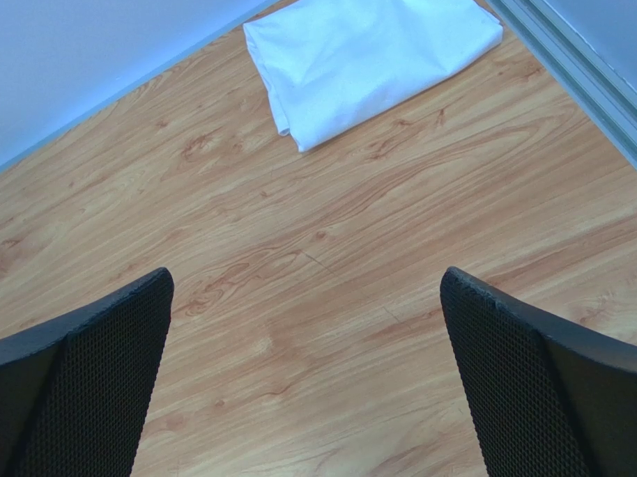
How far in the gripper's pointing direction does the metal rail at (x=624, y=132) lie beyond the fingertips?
0.231m.

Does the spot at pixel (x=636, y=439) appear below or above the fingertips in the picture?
Below.

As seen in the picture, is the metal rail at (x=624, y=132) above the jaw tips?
Yes.

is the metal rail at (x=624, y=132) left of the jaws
No.

